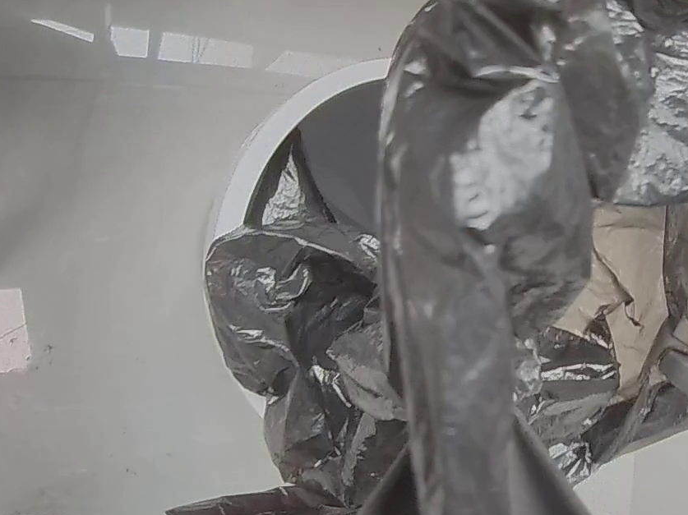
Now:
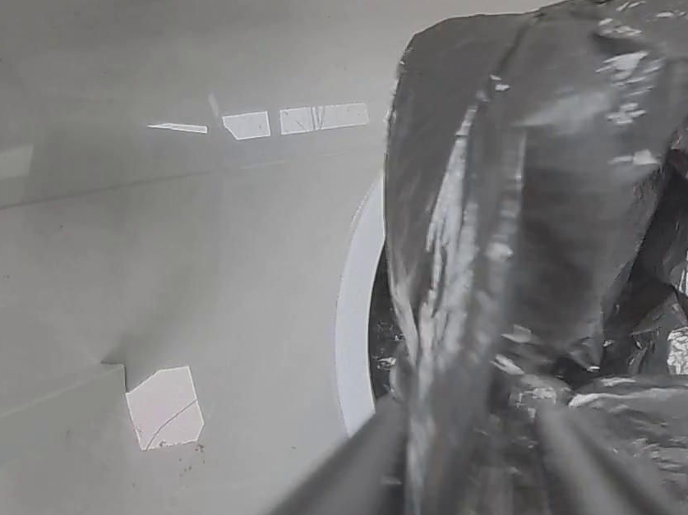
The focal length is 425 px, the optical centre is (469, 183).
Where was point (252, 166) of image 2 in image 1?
[130, 84]
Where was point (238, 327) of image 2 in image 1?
[100, 236]
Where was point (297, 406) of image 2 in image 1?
[144, 322]
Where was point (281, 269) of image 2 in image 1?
[149, 188]
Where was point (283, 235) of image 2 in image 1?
[157, 156]
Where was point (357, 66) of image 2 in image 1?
[259, 13]
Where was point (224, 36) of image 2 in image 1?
out of view
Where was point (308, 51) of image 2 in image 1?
out of view
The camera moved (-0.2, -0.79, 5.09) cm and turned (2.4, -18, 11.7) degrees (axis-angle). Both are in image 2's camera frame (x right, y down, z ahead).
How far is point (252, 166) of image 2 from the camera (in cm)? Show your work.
Same point in image 1: (130, 84)
Lens distortion: too large to triangulate
Depth ≈ 35.3 cm
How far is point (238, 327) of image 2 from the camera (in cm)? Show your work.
Same point in image 1: (100, 236)
Lens distortion: too large to triangulate
Depth ≈ 31.7 cm
